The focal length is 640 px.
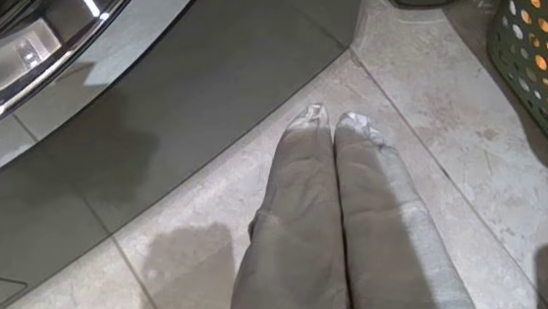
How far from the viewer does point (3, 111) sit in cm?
34.7

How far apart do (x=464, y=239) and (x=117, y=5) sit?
0.470 meters

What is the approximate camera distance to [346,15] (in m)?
0.636

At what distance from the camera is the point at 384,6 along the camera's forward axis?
0.763 meters

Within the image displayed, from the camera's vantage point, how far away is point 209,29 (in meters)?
0.457

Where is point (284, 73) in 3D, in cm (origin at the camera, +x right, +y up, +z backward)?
(1.0, 8.0, -63.6)

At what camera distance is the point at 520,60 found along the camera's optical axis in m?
0.647

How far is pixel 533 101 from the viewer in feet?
2.191

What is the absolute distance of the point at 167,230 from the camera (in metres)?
0.691

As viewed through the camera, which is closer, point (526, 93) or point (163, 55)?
point (163, 55)

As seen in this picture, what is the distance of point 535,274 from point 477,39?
10.72 inches

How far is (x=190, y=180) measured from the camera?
70.6cm

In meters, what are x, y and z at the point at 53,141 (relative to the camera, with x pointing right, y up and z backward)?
(-0.149, 0.009, -0.431)

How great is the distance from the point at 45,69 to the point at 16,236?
0.226m

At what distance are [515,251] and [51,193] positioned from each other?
467 mm

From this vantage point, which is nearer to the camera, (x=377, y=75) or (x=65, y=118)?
(x=65, y=118)

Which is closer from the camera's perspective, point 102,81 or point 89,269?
point 102,81

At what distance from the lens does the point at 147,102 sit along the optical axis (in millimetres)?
484

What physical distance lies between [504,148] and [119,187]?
0.415 m

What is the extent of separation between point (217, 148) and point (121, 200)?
0.120 metres

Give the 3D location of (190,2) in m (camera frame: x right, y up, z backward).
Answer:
(-0.051, 0.092, -0.392)
